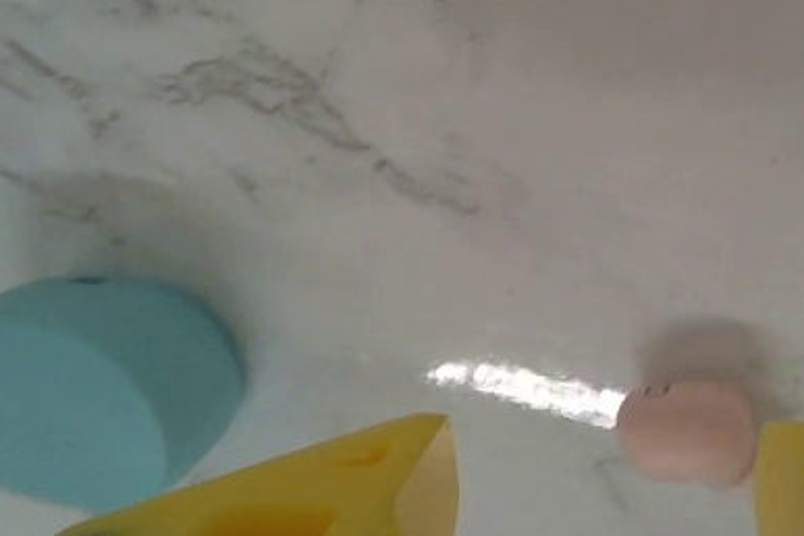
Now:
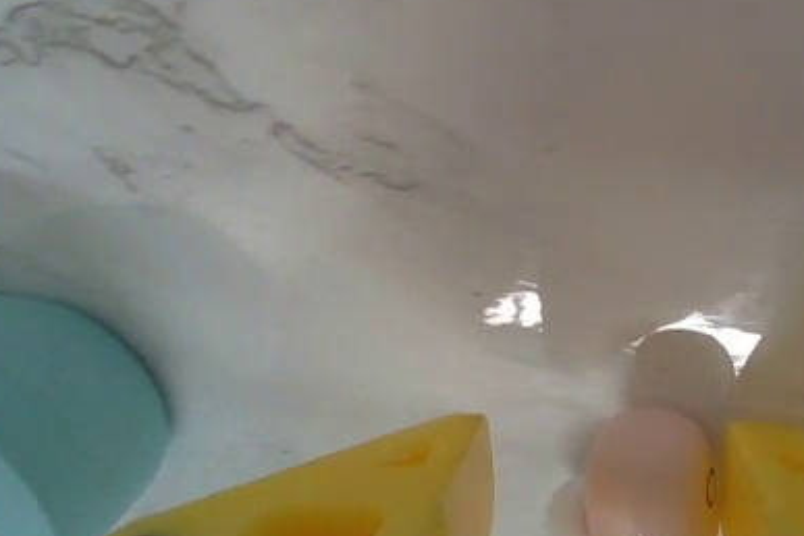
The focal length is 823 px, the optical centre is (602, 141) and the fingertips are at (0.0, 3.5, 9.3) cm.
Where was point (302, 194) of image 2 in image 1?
[388, 212]
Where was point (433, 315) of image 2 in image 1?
[477, 308]
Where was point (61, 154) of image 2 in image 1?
[200, 171]
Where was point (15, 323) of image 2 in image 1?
[131, 299]
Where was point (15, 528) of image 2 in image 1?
[132, 454]
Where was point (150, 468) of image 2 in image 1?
[222, 426]
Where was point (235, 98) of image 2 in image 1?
[353, 141]
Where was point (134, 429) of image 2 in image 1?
[214, 390]
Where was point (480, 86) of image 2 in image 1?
[535, 145]
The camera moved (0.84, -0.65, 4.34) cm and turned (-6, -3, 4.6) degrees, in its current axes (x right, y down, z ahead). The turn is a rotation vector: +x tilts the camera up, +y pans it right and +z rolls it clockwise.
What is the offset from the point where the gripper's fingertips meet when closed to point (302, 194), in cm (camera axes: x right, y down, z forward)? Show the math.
Same point in image 1: (388, 212)
Lens distortion: small
Without the rotation = (388, 212) rotated by (6, 3, -4.6) degrees = (437, 140)
Shift in x = 437 - 302 = 135 px
Pixels from centre = 437 - 602 = -165 px
Depth = (focal length · move right - pixels from centre · move ahead) / shift = (823 · 0.84 - (-165) · 4.34) / 135 = (691.32 - (-716.1)) / 135 = 1407.42 / 135 = 10.4 cm
Right of the camera = (x - centre x) · depth / focal length = (302 - 602) · 10.4 / 823 = -3.8 cm
Down from the camera = (y - centre y) · depth / focal length = (194 - 141) · 10.4 / 823 = 0.7 cm
Offset = (right, down, depth) - fingertips = (-3.8, 0.7, 10.4) - (0.0, 3.5, 9.3) = (-3.8, -2.8, 1.1) cm
If I closed now, would that point be between the fingertips? no
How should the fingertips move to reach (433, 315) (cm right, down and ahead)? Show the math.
Same point in image 1: (477, 308)
Lens distortion: small
Without the rotation = (477, 308) rotated by (6, 3, -4.6) degrees = (532, 227)
Shift in x = 532 - 433 = 99 px
Pixels from centre = 532 - 602 = -70 px
Depth = (focal length · move right - pixels from centre · move ahead) / shift = (823 · 0.84 - (-70) · 4.34) / 99 = (691.32 - (-303.8)) / 99 = 995.12 / 99 = 10.1 cm
Right of the camera = (x - centre x) · depth / focal length = (433 - 602) · 10.1 / 823 = -2.1 cm
Down from the camera = (y - centre y) · depth / focal length = (315 - 141) · 10.1 / 823 = 2.1 cm
Offset = (right, down, depth) - fingertips = (-2.1, 2.1, 10.1) - (0.0, 3.5, 9.3) = (-2.1, -1.4, 0.8) cm
If I closed now, would that point be between the fingertips? maybe
